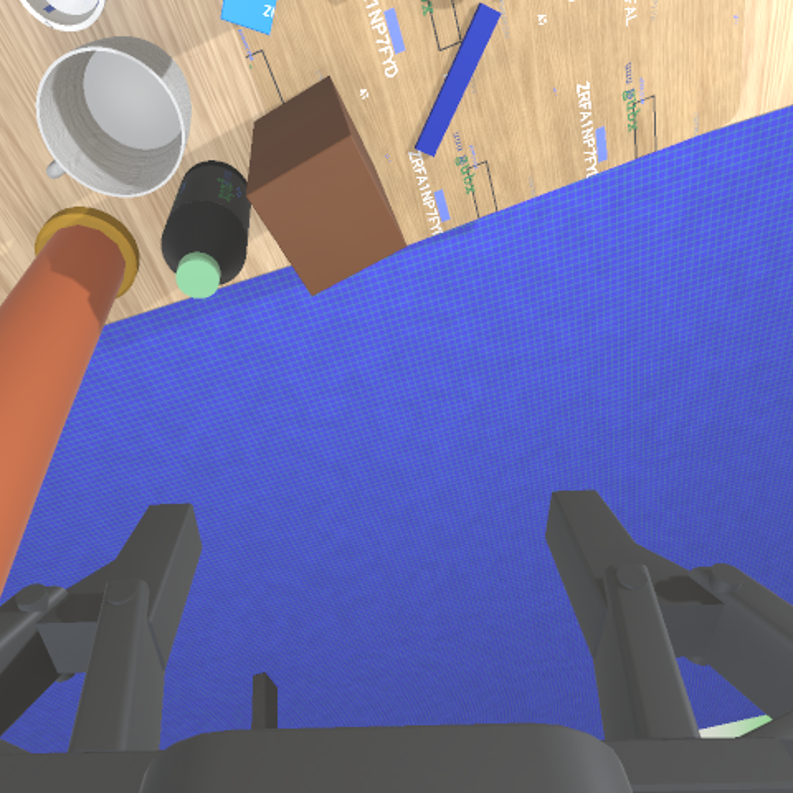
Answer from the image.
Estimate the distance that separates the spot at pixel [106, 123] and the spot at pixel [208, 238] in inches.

7

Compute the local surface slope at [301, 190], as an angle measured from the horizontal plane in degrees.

0

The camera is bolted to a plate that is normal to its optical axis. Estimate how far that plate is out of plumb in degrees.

51

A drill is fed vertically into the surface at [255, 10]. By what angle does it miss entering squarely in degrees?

0

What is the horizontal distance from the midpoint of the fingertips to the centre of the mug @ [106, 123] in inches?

5

